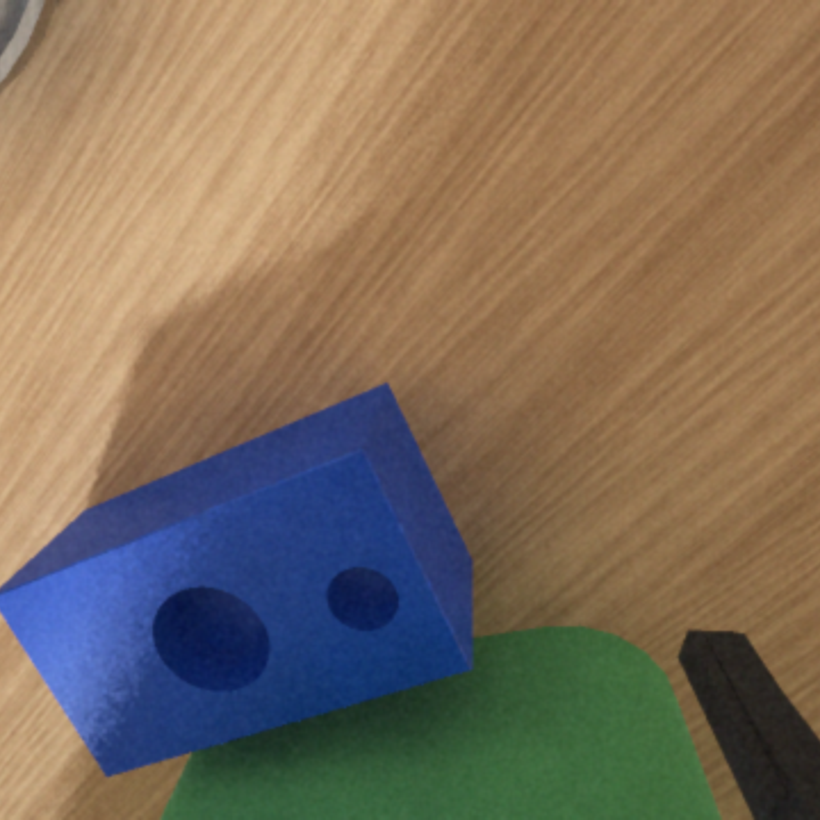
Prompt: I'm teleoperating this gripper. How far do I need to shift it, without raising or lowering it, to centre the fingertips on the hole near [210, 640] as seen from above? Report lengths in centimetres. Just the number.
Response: 5

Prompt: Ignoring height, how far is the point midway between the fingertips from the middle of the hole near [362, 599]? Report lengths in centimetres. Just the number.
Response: 2

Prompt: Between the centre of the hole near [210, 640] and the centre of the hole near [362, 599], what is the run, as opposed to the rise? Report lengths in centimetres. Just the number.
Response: 4

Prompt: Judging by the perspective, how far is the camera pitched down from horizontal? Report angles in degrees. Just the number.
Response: 71

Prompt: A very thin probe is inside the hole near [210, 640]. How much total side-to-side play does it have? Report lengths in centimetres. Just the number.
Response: 3

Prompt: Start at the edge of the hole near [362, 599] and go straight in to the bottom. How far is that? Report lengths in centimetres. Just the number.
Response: 1

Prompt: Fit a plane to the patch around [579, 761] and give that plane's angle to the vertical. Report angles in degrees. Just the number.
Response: 0

